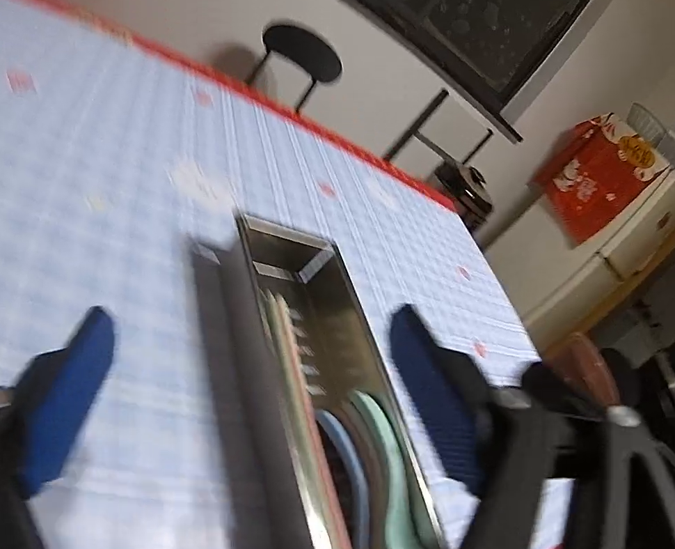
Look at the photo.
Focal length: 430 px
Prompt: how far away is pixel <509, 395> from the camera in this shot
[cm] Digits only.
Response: 8.9

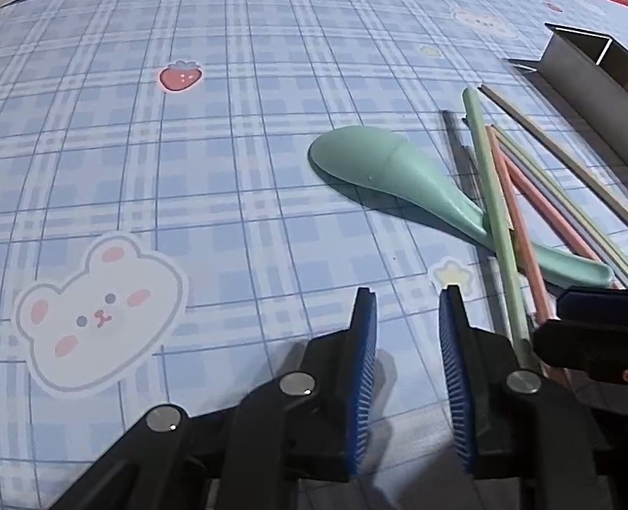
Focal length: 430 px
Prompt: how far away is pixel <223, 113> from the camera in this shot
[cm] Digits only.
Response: 20.6

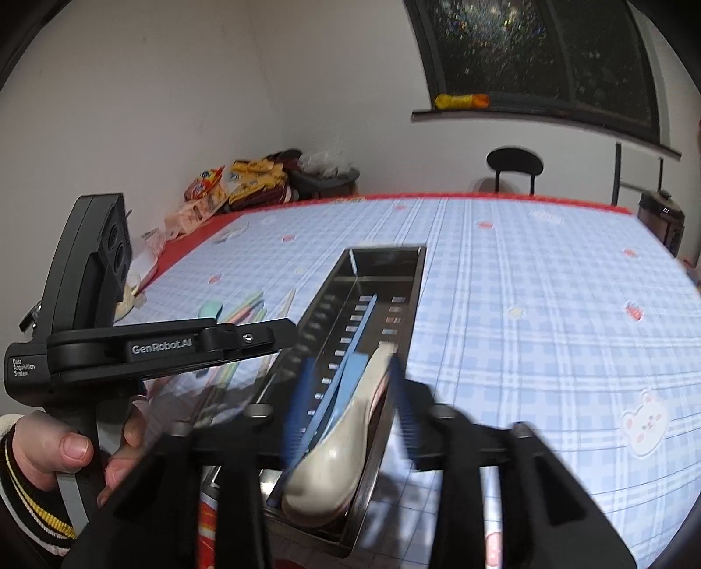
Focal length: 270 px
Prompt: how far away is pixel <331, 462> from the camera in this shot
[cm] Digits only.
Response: 11.1

